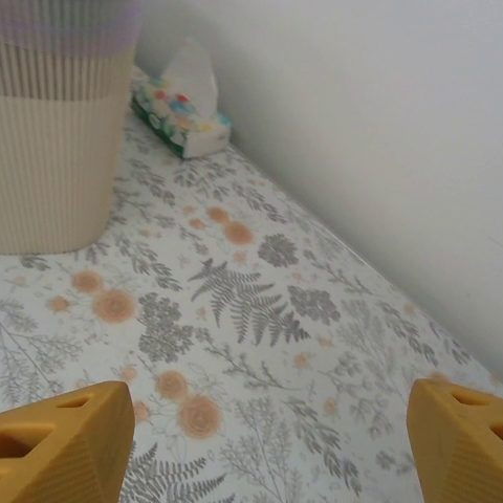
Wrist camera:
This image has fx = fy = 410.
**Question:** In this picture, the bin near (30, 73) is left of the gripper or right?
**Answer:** left

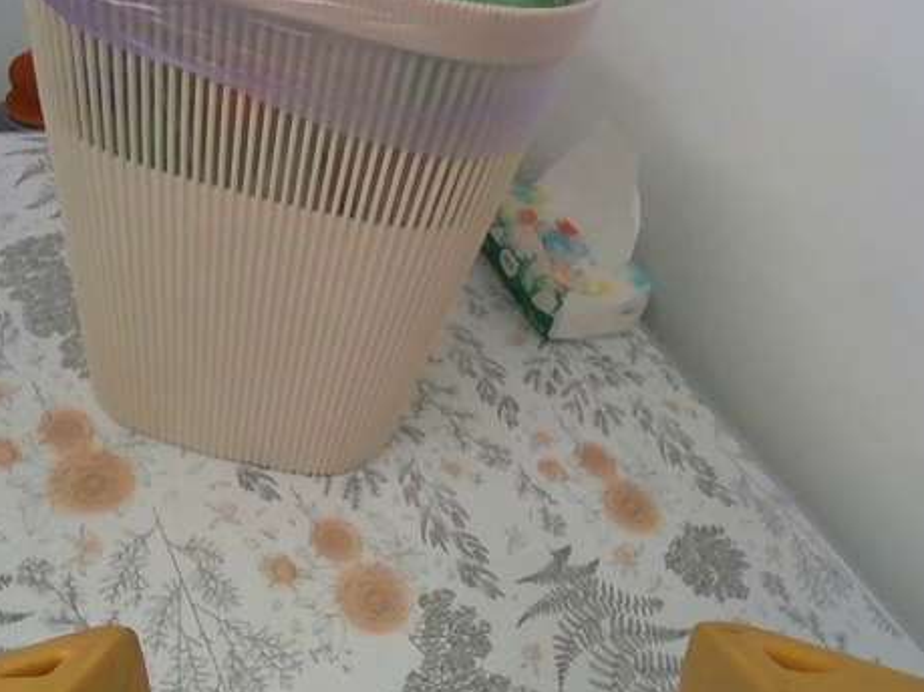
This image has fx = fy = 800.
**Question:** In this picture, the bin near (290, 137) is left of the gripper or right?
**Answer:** left

